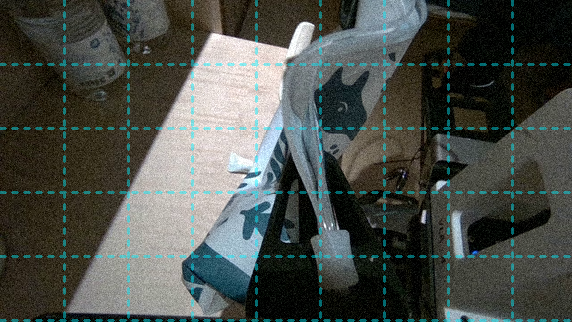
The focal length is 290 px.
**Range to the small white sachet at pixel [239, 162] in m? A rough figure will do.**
Roughly 0.30 meters.

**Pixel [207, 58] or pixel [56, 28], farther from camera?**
Pixel [207, 58].

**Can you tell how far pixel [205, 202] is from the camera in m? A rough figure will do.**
Roughly 0.28 meters.

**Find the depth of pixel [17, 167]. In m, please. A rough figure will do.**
Roughly 0.28 meters.

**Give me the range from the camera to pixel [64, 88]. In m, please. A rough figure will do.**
Roughly 0.33 meters.

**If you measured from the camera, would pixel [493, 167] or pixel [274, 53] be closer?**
Pixel [493, 167].

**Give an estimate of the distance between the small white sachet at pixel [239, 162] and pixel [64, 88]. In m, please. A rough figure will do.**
Roughly 0.23 meters.

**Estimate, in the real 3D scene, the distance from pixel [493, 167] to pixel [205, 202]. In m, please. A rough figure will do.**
Roughly 0.30 meters.

